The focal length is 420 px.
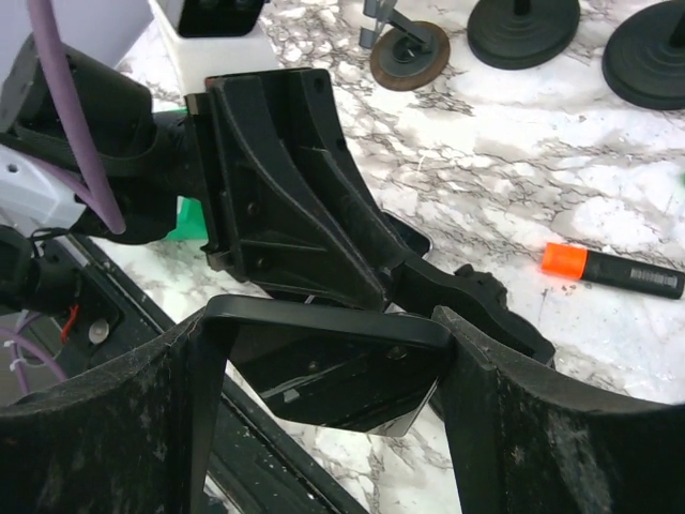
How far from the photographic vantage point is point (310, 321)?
0.351ft

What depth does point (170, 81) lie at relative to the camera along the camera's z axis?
0.614m

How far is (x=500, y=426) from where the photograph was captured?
81mm

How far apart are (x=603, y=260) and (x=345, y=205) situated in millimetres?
257

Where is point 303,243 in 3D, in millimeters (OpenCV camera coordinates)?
(-20, -8, 200)

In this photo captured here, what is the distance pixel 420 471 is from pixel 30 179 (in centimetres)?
36.7

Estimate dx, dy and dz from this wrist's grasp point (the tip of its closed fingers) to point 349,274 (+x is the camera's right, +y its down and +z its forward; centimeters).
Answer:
(0.7, -1.3, 4.0)

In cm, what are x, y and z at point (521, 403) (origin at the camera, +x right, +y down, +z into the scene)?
(3.0, 2.4, 7.1)

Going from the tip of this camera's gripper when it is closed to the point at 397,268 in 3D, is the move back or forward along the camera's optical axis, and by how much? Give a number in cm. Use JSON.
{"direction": "forward", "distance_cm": 5.1}

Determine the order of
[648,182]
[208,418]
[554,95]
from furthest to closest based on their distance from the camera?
[554,95], [648,182], [208,418]

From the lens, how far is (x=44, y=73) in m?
0.195

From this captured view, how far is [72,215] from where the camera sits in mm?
287

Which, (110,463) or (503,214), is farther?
(503,214)

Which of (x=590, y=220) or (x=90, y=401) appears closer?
(x=90, y=401)

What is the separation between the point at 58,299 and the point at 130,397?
53.9 cm

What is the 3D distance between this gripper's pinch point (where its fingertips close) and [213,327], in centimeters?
4.6

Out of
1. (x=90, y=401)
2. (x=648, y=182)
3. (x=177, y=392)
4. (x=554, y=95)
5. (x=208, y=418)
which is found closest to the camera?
(x=90, y=401)

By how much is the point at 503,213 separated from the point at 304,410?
1.031 feet

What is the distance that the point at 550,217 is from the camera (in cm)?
38.8

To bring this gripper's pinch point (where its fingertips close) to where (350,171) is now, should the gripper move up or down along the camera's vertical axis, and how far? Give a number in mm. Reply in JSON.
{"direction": "up", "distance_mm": 64}

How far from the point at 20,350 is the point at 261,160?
1.858 ft

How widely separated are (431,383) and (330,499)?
31.4 cm

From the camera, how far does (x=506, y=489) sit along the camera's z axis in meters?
0.078

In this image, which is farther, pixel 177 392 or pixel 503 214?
pixel 503 214

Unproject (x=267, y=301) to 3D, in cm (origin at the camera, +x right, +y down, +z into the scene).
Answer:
(-2.1, 1.1, 11.0)

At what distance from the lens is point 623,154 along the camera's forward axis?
38.3 cm

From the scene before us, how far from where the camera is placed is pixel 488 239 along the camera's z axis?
401 mm
